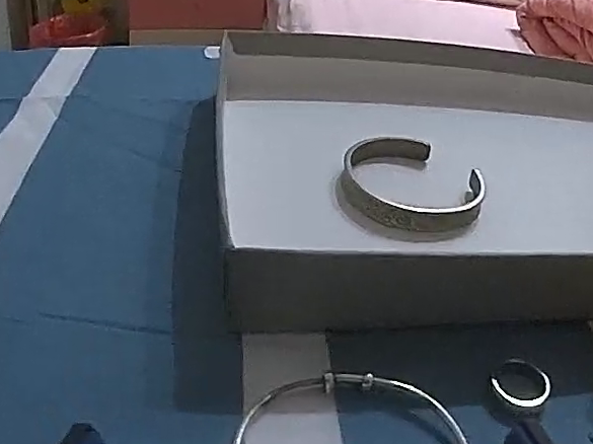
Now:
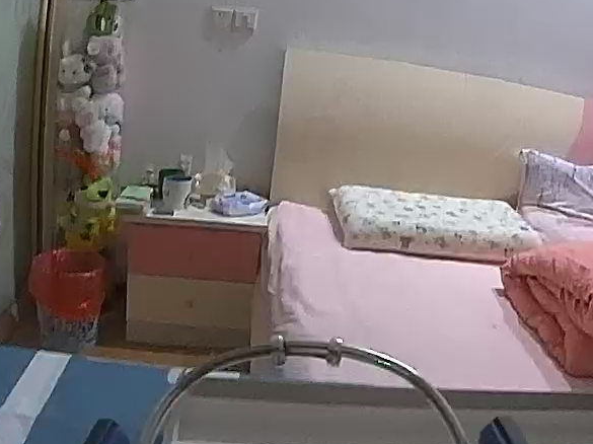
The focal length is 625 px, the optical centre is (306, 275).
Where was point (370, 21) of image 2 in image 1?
out of view
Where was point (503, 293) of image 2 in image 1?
[519, 34]
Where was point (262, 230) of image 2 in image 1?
out of view
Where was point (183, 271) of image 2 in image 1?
[187, 23]
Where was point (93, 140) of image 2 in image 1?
out of view
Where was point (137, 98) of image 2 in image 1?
out of view
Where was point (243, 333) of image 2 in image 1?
hidden
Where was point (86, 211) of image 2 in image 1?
out of view
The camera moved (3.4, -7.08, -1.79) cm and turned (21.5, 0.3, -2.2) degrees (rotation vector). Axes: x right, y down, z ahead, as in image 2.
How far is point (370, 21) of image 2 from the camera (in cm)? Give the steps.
Match in image 1: out of view, so can't triangulate
Depth by eye ≈ 215.6 cm
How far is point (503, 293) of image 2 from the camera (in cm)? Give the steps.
Match in image 1: (519, 34)
Lens distortion: too large to triangulate
Depth by eye ≈ 167.1 cm
